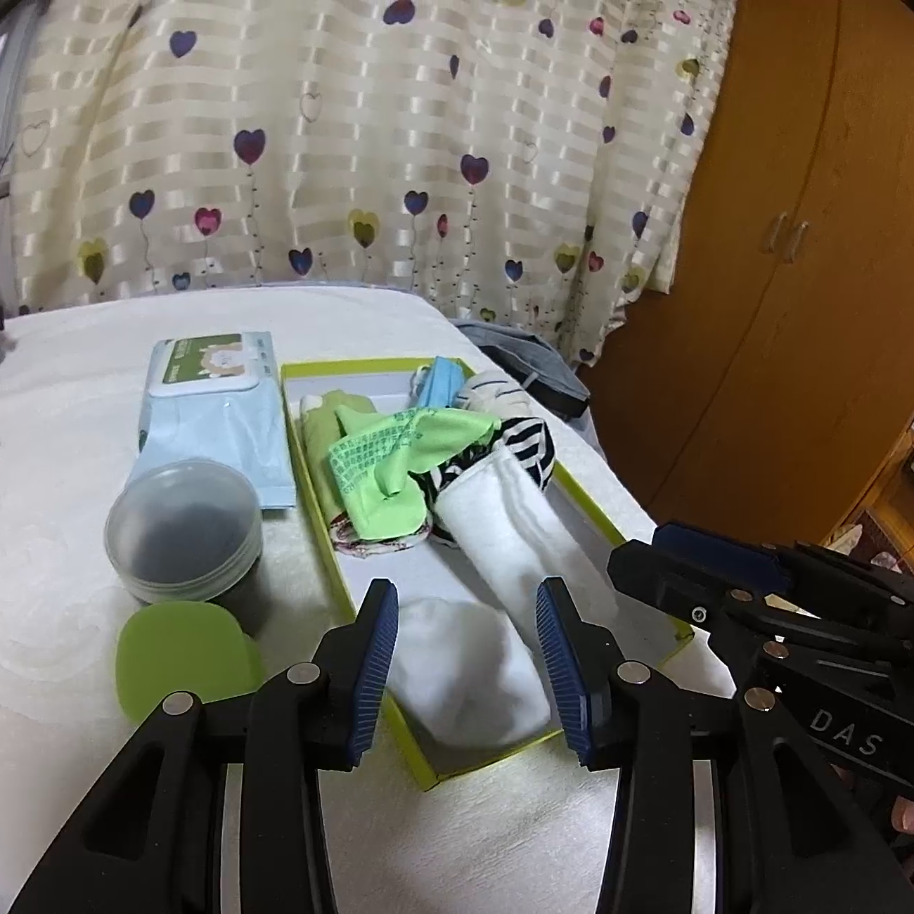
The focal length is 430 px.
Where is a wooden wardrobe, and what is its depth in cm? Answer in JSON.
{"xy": [752, 398], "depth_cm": 75.1}
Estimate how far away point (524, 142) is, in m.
0.653
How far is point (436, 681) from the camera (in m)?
0.139
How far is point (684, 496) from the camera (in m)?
0.942
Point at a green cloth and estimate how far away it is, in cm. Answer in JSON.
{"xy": [373, 465], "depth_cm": 20.8}
